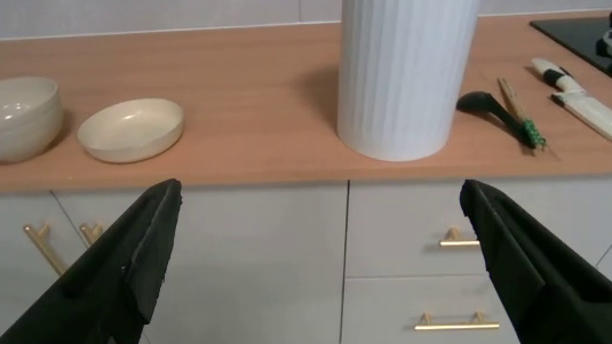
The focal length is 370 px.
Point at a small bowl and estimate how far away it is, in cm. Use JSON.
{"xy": [130, 130], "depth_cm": 51.4}
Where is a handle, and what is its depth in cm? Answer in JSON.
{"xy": [476, 325], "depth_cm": 69.3}
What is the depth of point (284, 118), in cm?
51.8
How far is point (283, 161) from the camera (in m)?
0.45
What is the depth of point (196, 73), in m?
0.64
